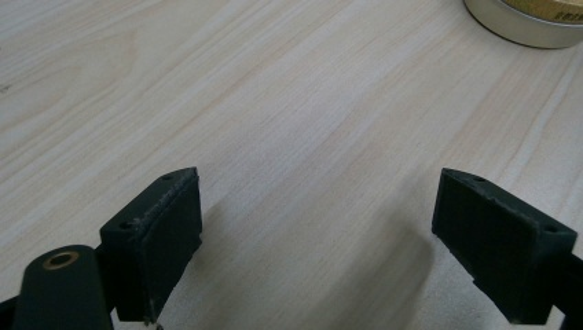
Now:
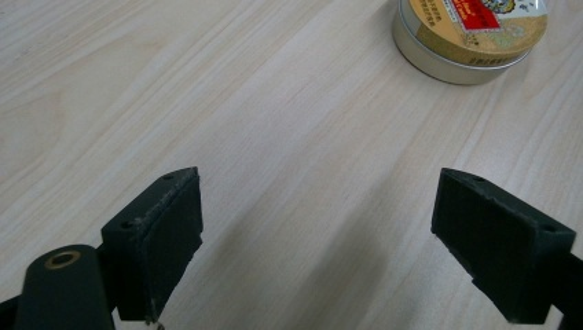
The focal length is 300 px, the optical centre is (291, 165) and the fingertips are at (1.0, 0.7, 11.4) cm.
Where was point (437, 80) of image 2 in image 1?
[512, 43]
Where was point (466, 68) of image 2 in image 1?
[550, 24]
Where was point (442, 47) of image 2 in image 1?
[523, 1]
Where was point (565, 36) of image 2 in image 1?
out of view
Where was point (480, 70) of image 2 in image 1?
[566, 28]
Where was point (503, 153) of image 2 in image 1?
out of view
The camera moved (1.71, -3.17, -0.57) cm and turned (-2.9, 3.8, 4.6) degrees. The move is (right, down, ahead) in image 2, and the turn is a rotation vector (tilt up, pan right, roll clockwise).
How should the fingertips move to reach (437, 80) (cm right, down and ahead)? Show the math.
In image 1: (512, 43)
Lens distortion: small
With the camera's turn undone = (512, 43) rotated by (2.9, -3.8, -4.6) degrees = (477, 14)
Disparity in y = 14 - 80 = -66 px
Pixels from centre = 14 - 165 = -151 px
Depth = (focal length * move down - pixels from centre * move ahead) / disparity = (300 * (-3.17) - (-151) * (-0.57)) / (-66) = (-951 - 86.07) / (-66) = -1037.07 / (-66) = 15.7 cm
Right of the camera = (x - centre x) * depth / focal length = (437 - 291) * 15.7 / 300 = 7.6 cm
Down from the camera = (y - centre y) * depth / focal length = (80 - 165) * 15.7 / 300 = -4.4 cm
From the fingertips = (right, down, depth) - fingertips = (7.6, -4.4, 15.7) - (1.0, 0.7, 11.4) = (6.6, -5.1, 4.3) cm
Between the fingers? no
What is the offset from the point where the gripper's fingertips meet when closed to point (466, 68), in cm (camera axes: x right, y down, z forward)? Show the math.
In image 1: (550, 24)
Lens distortion: small
With the camera's turn undone = (550, 24) rotated by (2.9, -3.8, -4.6) degrees = (511, -6)
Disparity in y = -6 - 68 = -74 px
Pixels from centre = -6 - 165 = -171 px
Depth = (focal length * move down - pixels from centre * move ahead) / disparity = (300 * (-3.17) - (-171) * (-0.57)) / (-74) = (-951 - 97.47) / (-74) = -1048.47 / (-74) = 14.2 cm
Right of the camera ≈ 8.4 cm
Down from the camera ≈ -4.7 cm
From the fingertips = (right, down, depth) - fingertips = (8.4, -4.7, 14.2) - (1.0, 0.7, 11.4) = (7.4, -5.4, 2.8) cm
Between the fingers? no
